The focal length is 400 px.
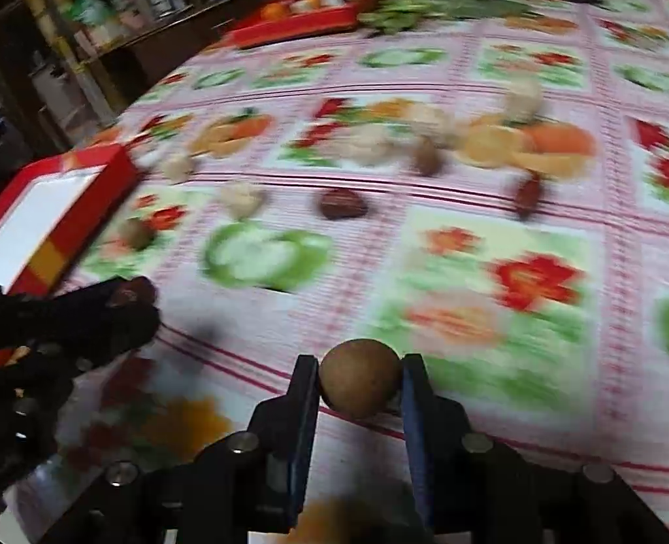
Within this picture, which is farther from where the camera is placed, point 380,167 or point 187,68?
point 187,68

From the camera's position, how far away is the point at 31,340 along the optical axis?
0.386 feet

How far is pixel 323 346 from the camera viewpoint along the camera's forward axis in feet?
0.55

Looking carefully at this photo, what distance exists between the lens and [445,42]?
334mm

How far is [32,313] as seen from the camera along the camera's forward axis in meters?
0.12

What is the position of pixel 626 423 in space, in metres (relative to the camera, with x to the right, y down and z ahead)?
(0.102, 0.054, 0.107)

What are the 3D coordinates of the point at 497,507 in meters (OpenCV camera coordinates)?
(0.027, 0.040, 0.055)

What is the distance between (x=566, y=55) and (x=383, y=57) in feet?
0.56

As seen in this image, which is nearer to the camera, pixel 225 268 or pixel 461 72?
pixel 225 268

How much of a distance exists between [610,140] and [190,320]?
0.27 meters

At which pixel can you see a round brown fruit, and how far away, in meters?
(359, 377), 0.108 meters

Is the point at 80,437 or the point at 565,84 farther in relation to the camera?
the point at 565,84

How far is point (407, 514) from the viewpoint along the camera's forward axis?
0.11 m

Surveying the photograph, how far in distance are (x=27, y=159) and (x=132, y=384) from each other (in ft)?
13.45

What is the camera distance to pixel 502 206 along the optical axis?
18.8 cm

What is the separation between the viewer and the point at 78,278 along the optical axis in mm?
259

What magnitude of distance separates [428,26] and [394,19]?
1.82 inches

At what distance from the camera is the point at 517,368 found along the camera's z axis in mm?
136
